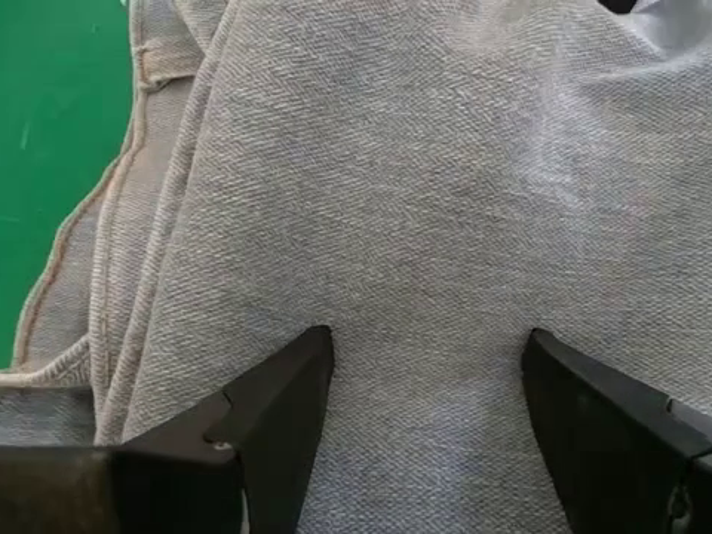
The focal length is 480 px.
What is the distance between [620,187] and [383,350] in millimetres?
73

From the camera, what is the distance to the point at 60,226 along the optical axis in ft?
0.427

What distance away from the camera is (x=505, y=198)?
11.3 centimetres

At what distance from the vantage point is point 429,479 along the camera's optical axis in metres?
0.102

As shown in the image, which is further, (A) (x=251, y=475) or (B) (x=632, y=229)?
(B) (x=632, y=229)

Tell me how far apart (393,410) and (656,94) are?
10.7 cm

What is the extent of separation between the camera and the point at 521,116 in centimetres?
11.8

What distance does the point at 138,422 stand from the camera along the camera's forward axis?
10.3cm

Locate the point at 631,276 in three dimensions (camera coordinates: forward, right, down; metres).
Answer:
(0.112, 0.065, 0.002)

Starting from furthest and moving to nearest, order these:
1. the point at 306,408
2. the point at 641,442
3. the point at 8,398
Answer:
1. the point at 8,398
2. the point at 306,408
3. the point at 641,442

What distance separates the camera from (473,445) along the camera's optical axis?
0.344 feet

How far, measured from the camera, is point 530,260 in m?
0.112

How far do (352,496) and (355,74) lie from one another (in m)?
0.096

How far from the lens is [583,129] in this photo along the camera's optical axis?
0.124m

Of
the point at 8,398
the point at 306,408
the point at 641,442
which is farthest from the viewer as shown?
the point at 8,398

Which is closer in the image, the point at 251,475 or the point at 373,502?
the point at 251,475

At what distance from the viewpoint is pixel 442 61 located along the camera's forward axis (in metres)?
0.118

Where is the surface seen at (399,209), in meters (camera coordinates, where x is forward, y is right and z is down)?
(0.113, 0.010, -0.013)

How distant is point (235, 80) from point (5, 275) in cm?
8.1

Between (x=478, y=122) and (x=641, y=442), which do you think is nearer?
(x=641, y=442)

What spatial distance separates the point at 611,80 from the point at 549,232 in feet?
0.164

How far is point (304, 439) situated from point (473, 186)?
6.8 centimetres

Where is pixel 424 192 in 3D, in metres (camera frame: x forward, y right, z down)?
(0.114, 0.016, -0.018)
